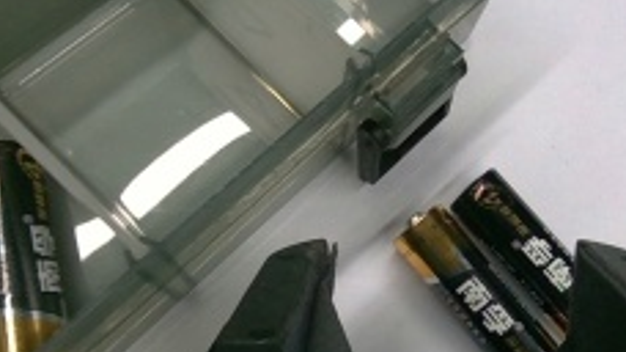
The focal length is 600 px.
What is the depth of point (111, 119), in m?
0.13
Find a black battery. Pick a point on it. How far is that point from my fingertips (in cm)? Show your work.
Where the fingertips would meet: at (444, 301), depth ≈ 11.4 cm
Black battery: at (503, 224), depth ≈ 13.3 cm
Forward = object depth − fingertip depth = 13.3 − 11.4 = 1.9 cm
Right of the fingertips ≈ 1.5 cm
Down from the fingertips ≈ -1.6 cm
Total distance = √(forward² + right² + down²) = √(1.9² + 1.5² + (-1.6)²) = 2.9 cm
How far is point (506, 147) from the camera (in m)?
0.15
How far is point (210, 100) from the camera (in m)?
0.14
